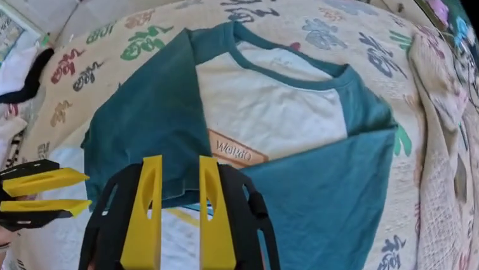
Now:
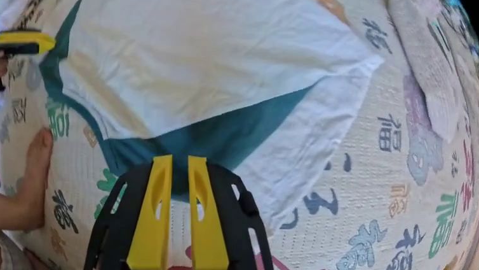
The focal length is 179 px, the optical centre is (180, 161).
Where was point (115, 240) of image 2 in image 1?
on the gripper
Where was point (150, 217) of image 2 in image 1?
moved
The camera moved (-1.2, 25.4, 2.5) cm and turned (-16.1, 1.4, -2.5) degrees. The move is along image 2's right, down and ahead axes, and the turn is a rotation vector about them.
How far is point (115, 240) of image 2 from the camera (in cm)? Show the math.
Same point in image 1: it moves with the camera, so can't triangulate
Depth ≈ 6.6 cm
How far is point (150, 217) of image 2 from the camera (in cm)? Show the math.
Same point in image 1: it moved, so can't triangulate
Depth ≈ 7.6 cm
